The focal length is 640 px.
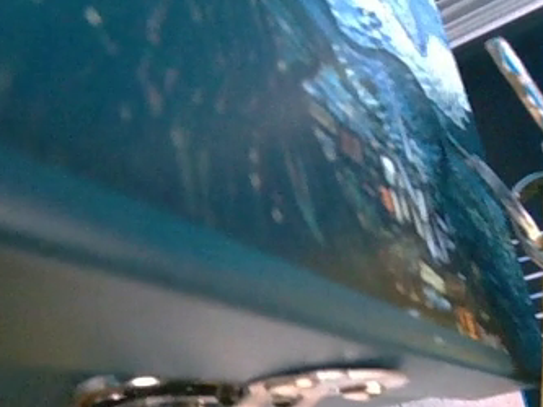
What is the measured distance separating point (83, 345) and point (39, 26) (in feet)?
0.08

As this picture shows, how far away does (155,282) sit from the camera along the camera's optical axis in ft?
0.14

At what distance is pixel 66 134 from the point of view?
0.04 m

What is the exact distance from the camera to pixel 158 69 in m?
0.05

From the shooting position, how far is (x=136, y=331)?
48 millimetres

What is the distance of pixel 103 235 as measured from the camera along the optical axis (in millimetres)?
38

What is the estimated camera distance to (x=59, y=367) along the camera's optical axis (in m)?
0.05

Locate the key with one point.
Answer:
(527,88)

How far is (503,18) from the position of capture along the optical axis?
672 mm

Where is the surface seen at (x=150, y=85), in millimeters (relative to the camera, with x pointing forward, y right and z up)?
(46, -9, 8)

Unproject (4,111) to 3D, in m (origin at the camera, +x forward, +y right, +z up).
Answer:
(0.035, -0.015, 0.005)

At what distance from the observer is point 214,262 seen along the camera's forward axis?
0.147 feet

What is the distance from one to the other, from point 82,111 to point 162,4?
0.01m

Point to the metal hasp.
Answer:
(281, 389)
